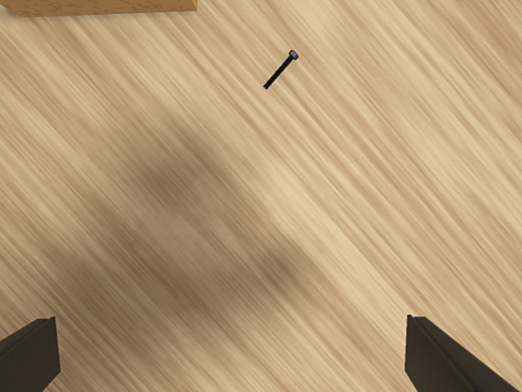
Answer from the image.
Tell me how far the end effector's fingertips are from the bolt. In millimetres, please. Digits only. 134
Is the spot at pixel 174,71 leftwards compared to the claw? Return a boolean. true
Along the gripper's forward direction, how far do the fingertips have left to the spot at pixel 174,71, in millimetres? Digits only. 104
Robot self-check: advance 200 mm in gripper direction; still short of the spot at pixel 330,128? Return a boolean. false
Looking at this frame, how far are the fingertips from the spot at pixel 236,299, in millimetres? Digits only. 104
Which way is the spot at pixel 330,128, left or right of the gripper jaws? right
